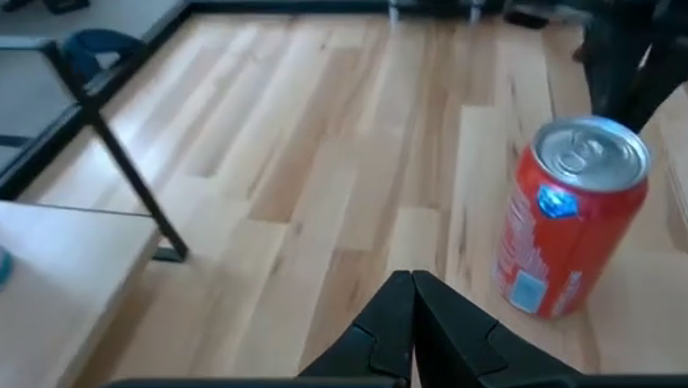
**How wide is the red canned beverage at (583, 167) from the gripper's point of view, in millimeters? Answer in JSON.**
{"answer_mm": 59}

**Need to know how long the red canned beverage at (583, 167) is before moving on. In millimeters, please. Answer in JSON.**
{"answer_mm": 128}

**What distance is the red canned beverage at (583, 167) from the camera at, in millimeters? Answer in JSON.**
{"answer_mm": 205}

